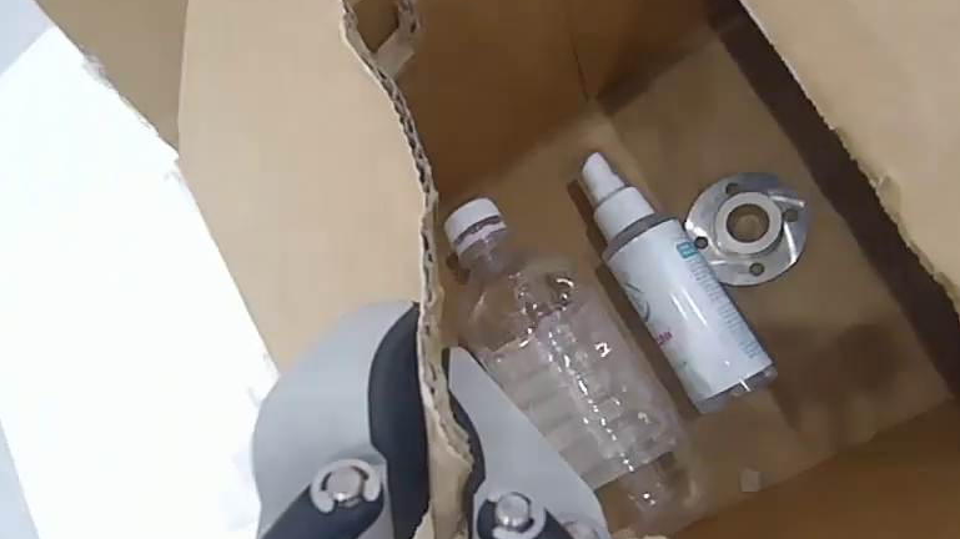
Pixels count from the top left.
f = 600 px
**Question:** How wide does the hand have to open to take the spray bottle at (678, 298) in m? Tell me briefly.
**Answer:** I'd estimate 0.039 m.

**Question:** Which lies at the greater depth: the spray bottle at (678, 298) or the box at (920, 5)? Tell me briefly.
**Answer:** It would be the spray bottle.

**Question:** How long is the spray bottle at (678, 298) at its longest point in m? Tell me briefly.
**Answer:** close to 0.144 m

